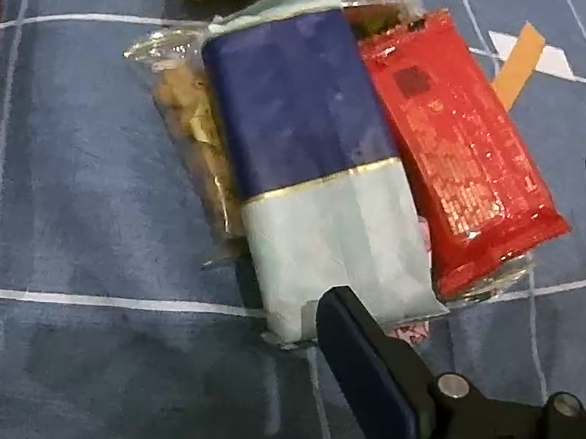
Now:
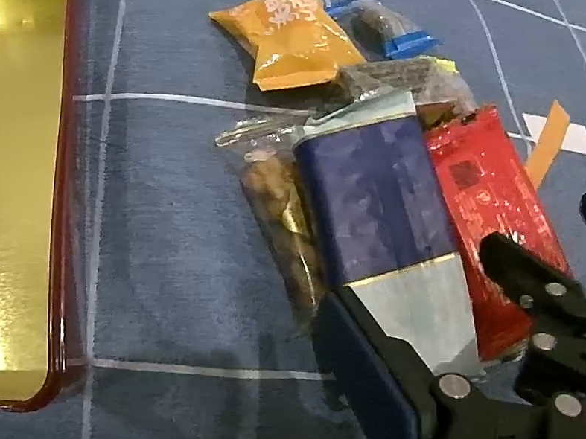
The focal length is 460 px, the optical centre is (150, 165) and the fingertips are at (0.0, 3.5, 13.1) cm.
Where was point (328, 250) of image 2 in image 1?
[237, 158]
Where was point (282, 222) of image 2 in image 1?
[192, 133]
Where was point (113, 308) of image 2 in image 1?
[13, 235]
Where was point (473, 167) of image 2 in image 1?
[422, 74]
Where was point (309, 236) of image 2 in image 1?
[219, 146]
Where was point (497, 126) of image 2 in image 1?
[451, 34]
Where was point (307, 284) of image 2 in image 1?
[219, 201]
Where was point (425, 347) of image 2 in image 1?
[363, 276]
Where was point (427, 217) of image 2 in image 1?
[357, 119]
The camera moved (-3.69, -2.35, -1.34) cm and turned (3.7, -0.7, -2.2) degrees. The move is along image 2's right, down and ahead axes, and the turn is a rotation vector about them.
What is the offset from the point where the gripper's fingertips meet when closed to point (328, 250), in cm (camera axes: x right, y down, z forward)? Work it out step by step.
Same point in image 1: (237, 158)
Lens distortion: too large to triangulate
Depth ≈ 16.0 cm
Right of the camera ≈ 6.6 cm
Down from the camera ≈ 3.1 cm
Offset = (right, down, depth) - fingertips = (6.6, 3.1, 16.0) - (0.0, 3.5, 13.1) = (6.6, -0.4, 2.9) cm
Would the fingertips close on that exact spot? no
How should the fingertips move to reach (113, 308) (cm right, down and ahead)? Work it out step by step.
Same point in image 1: (13, 235)
Lens distortion: small
Corrected for the turn = (13, 235) rotated by (-3.7, 0.7, 2.2) degrees = (14, 260)
Parallax in x = 14 - 113 = -99 px
Pixels from centre = 14 - 150 = -136 px
Depth = (focal length · move right - pixels from centre · move ahead) / parallax = (460 · (-3.69) - (-136) · (-1.34)) / (-99) = (-1697.4 - 182.24) / (-99) = -1879.64 / (-99) = 19.0 cm
Right of the camera ≈ -1.6 cm
Down from the camera ≈ 6.1 cm
Offset = (right, down, depth) - fingertips = (-1.6, 6.1, 19.0) - (0.0, 3.5, 13.1) = (-1.6, 2.6, 5.9) cm
Would the fingertips close on that exact spot? no
